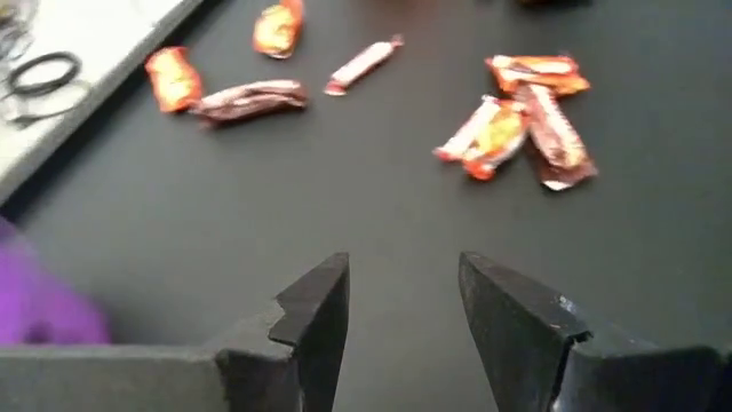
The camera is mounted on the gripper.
Prompt: Nearest to the fingers out of the orange packet at (172, 72) and the orange-red packet at (547, 70)? Tell me briefly.
Response: The orange-red packet, it's closer.

